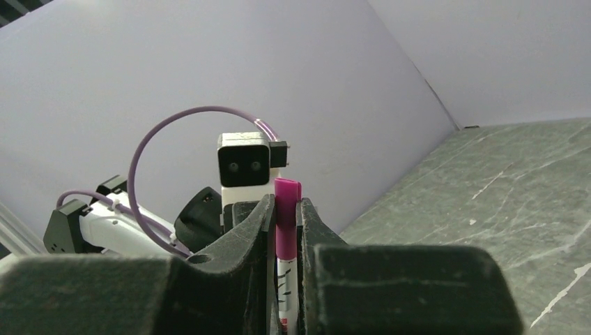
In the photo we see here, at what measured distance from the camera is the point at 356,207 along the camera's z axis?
0.834 meters

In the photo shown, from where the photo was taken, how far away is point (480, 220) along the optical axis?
495 millimetres

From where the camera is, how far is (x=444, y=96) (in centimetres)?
83.1

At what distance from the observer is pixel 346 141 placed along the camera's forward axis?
82.1cm

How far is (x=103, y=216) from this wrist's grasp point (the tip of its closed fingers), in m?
0.326

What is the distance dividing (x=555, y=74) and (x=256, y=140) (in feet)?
1.965

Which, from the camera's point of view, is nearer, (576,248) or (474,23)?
(576,248)

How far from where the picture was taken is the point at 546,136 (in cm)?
55.9

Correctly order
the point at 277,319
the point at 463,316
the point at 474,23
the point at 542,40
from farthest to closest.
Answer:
the point at 474,23
the point at 542,40
the point at 277,319
the point at 463,316

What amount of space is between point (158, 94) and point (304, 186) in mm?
432

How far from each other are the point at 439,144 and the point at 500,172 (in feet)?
0.968

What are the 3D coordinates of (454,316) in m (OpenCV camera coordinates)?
(0.016, 0.015, 0.031)

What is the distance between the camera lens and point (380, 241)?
645 millimetres

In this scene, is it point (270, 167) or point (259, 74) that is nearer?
point (270, 167)

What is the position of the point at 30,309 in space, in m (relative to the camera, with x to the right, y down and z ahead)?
(-0.029, 0.015, 0.032)

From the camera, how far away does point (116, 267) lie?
35 mm

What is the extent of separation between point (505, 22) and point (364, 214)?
1.683 ft

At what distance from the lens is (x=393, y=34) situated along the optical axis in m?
0.827

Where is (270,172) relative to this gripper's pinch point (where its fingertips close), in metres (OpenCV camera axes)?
(-0.020, -0.014, 0.114)

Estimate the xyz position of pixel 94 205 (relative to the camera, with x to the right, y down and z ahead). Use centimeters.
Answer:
(-26.1, 5.0, 37.9)

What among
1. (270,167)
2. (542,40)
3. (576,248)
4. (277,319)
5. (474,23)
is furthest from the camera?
(474,23)

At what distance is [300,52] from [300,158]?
27.5 centimetres

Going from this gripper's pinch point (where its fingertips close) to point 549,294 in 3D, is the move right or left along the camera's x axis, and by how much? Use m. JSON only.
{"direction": "right", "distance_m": 0.280}

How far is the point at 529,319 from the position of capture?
323mm

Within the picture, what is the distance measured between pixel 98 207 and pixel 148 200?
38.9 cm

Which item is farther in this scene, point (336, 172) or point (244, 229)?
point (336, 172)

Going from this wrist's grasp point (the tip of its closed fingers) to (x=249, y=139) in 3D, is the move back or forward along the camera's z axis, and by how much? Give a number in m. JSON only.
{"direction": "forward", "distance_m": 0.102}
